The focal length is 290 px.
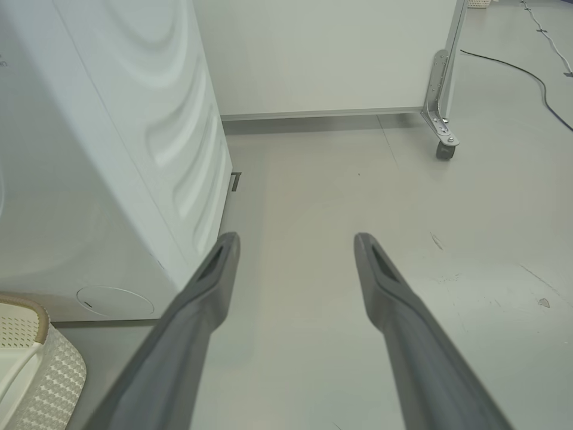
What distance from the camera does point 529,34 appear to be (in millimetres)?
1620

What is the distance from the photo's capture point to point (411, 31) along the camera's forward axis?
752mm

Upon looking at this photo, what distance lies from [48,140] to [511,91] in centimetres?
141.5

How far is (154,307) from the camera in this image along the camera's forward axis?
18.04 inches

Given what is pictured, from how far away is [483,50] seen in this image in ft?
4.842

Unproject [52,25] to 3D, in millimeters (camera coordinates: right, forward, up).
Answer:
(-180, 225, 146)

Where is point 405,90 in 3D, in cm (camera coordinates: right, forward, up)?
(33.1, 85.0, 35.0)

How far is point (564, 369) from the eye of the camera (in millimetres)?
415

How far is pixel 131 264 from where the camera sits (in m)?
0.374

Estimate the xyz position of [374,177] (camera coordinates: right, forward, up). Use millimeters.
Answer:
(228, 784, 100)

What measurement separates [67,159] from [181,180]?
0.206 meters

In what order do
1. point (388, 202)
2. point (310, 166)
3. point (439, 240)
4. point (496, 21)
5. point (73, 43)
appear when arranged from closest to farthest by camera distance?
1. point (73, 43)
2. point (439, 240)
3. point (388, 202)
4. point (310, 166)
5. point (496, 21)

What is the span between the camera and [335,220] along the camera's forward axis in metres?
0.679

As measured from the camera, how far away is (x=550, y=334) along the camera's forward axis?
0.455 metres

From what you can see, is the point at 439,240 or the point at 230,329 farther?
the point at 439,240

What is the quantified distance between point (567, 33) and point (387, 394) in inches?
87.97

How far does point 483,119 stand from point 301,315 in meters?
0.905

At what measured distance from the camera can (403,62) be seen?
0.801m

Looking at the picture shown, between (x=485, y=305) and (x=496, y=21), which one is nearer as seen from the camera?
(x=485, y=305)

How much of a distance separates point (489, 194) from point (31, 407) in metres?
0.920

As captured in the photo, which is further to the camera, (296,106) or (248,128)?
(248,128)

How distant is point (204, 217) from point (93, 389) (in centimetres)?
33.5

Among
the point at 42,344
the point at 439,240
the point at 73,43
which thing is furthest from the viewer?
the point at 439,240
